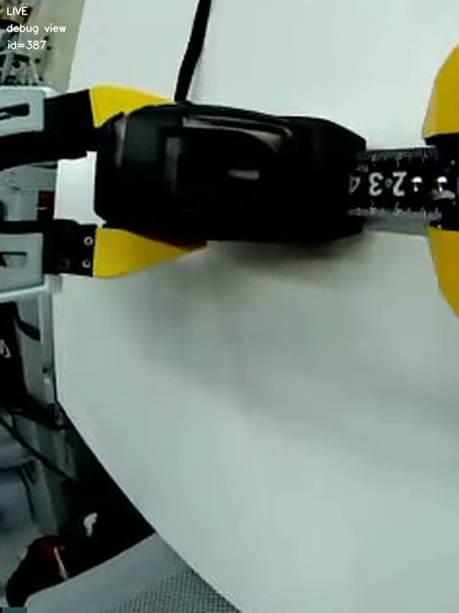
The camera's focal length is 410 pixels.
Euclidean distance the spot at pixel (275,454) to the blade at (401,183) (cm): 15.1
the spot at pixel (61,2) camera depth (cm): 309.5
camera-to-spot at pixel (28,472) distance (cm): 127.1
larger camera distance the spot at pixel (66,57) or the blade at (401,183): spot at pixel (66,57)
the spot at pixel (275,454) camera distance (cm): 20.9
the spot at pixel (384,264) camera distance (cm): 15.0
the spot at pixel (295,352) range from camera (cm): 19.1
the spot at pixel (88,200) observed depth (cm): 38.2
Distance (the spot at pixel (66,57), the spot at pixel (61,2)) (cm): 105.6
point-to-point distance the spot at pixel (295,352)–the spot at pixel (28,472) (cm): 144.2
